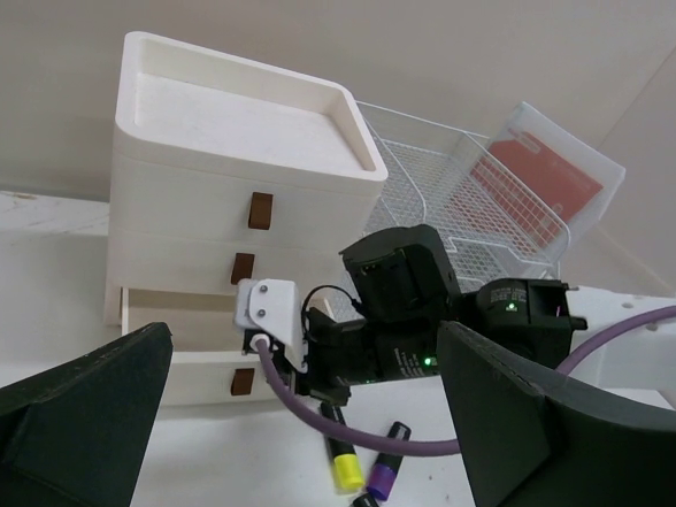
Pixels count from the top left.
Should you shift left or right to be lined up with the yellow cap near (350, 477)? Looks like right.
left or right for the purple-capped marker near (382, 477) Confirmed: right.
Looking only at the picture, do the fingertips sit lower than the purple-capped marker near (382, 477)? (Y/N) N.
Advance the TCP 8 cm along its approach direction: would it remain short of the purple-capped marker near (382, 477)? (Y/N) N.
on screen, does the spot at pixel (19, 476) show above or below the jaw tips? In the image, the spot at pixel (19, 476) is below the jaw tips.
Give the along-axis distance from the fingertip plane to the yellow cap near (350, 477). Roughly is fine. 6 cm in the pointing direction.
